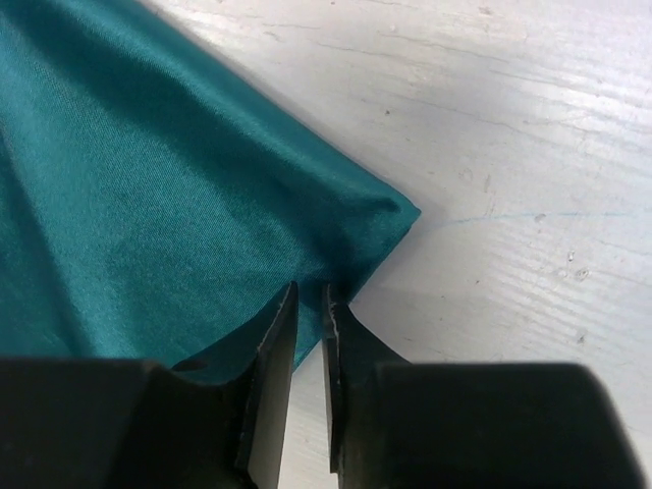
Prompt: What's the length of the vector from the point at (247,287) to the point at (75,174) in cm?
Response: roughly 8.5 centimetres

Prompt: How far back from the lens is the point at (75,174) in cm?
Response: It's 16.3 centimetres away.

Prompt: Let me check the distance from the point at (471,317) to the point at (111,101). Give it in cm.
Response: Somewhere around 15.3 centimetres.

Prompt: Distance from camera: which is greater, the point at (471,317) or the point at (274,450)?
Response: The point at (471,317) is further.

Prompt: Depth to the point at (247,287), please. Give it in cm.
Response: It's roughly 15.9 centimetres from the lens.

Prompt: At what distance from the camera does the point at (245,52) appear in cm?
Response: Estimated at 13.3 centimetres.

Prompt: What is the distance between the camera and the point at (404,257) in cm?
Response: Around 13.9 centimetres.

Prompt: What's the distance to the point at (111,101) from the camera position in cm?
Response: Around 14.8 centimetres.

